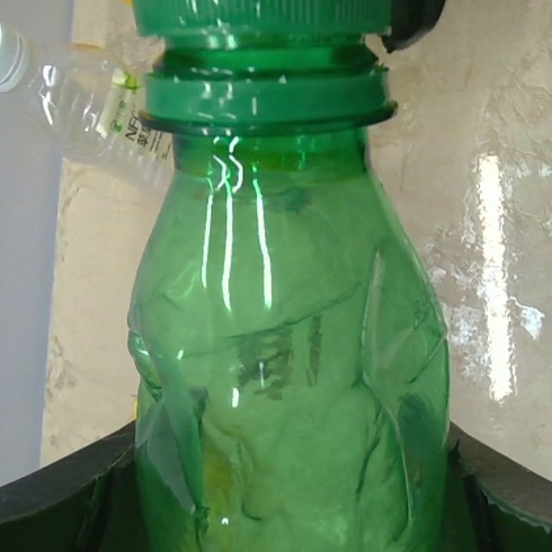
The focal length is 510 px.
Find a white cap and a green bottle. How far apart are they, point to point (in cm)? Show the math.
White cap: pixel (12, 49), depth ≈ 32.9 cm
Green bottle: pixel (286, 341), depth ≈ 6.6 cm
Offset across the image ≈ 26.8 cm
Depth offset = 32.9 − 6.6 = 26.3 cm
Straight-line distance = √(offset across the image² + depth offset²) = √(26.8² + 26.3²) = 37.5 cm
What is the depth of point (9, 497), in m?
0.076
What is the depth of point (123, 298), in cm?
57.3
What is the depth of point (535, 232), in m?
0.375
